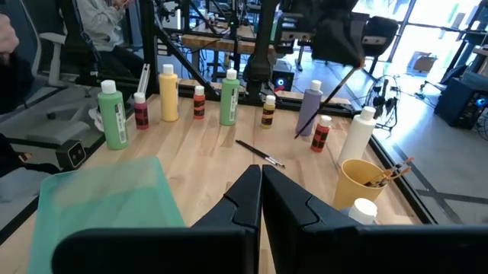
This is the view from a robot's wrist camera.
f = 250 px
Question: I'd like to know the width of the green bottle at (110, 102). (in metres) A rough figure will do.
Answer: ~0.05 metres.

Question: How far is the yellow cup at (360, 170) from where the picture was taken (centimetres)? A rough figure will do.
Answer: ~48 centimetres.

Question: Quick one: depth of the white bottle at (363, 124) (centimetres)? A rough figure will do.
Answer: ~56 centimetres.

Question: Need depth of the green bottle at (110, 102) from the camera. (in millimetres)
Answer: ~536 millimetres.

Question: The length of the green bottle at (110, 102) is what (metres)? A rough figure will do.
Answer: ~0.16 metres.

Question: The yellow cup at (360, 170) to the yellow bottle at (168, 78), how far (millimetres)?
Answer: ~514 millimetres.

